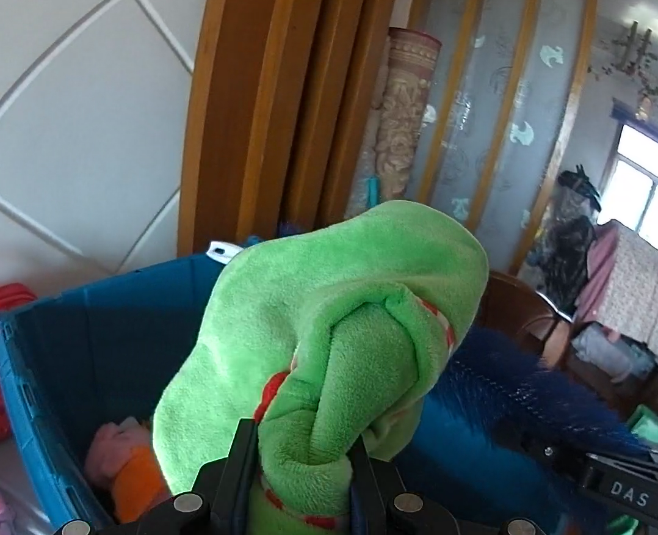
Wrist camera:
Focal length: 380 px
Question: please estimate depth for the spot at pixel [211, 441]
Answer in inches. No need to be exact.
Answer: roughly 4 inches

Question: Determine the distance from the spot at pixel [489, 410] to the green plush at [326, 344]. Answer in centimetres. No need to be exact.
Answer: roughly 15 centimetres

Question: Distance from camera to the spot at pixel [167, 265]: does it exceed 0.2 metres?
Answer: yes

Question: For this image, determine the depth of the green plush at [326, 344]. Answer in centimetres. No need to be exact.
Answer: roughly 10 centimetres

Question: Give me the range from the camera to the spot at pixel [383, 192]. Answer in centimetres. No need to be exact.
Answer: roughly 120 centimetres

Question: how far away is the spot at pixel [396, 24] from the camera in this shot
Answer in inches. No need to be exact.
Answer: roughly 45 inches

